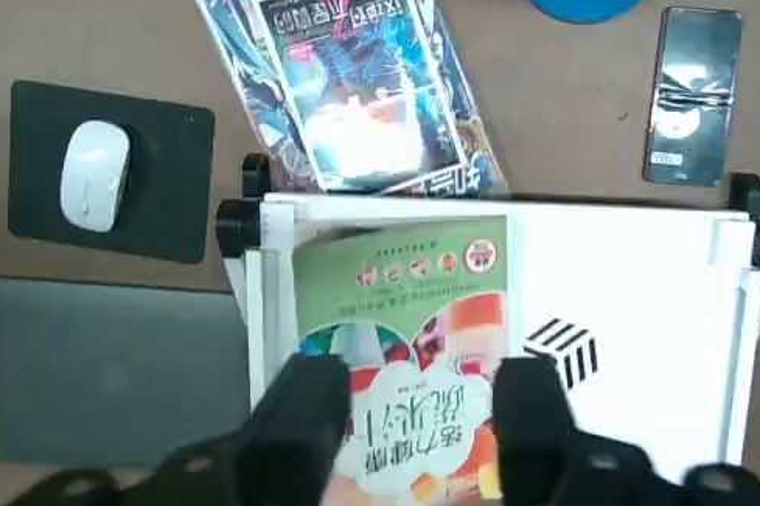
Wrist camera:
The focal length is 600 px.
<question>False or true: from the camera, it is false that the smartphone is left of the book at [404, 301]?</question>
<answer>True.</answer>
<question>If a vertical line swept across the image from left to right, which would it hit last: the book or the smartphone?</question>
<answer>The smartphone.</answer>
